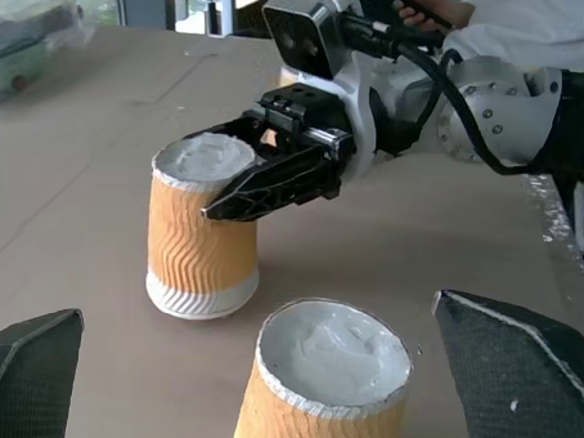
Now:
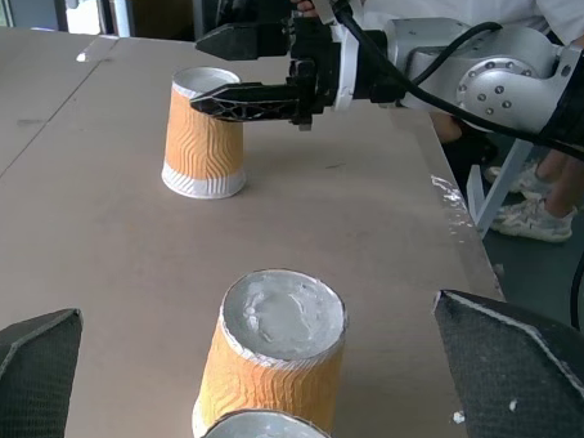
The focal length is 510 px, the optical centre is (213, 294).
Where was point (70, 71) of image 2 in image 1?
[177, 63]
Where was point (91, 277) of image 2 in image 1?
hidden
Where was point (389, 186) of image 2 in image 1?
[473, 173]
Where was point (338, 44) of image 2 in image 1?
moved
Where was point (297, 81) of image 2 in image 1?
moved
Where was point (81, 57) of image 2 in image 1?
[188, 52]
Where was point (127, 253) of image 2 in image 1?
hidden
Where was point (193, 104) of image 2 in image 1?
moved
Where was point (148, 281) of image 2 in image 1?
hidden
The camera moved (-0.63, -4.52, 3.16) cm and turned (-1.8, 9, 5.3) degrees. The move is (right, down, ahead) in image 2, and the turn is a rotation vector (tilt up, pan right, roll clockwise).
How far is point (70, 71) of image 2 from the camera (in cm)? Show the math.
Same point in image 1: (177, 63)
Lens distortion: small
With the camera's turn undone = (177, 63) rotated by (1.8, -9, -5.3) degrees = (71, 45)
Parallax in y = 45 - 71 = -26 px
Pixels from centre = 45 - 294 = -249 px
Depth = (focal length · move down - pixels from centre · move ahead) / parallax = (510 · (-4.52) - (-249) · 3.16) / (-26) = (-2305.2 - (-786.84)) / (-26) = -1518.36 / (-26) = 58.4 cm
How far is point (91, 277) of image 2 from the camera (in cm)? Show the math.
Same point in image 1: hidden, so can't triangulate
Estimated depth ≈ 34.0 cm
